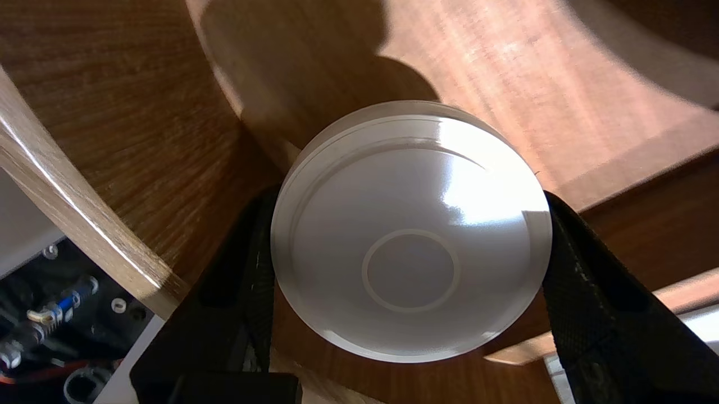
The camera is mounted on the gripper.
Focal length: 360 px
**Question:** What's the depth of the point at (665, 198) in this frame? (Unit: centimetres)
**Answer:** approximately 17.9 centimetres

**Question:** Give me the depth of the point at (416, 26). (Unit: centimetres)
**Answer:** approximately 17.0 centimetres

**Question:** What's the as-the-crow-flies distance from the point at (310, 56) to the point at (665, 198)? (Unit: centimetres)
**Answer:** approximately 19.2 centimetres

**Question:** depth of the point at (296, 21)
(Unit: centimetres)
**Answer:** approximately 17.7 centimetres

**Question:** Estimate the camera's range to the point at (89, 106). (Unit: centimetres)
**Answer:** approximately 12.1 centimetres

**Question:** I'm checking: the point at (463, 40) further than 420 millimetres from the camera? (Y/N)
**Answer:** N

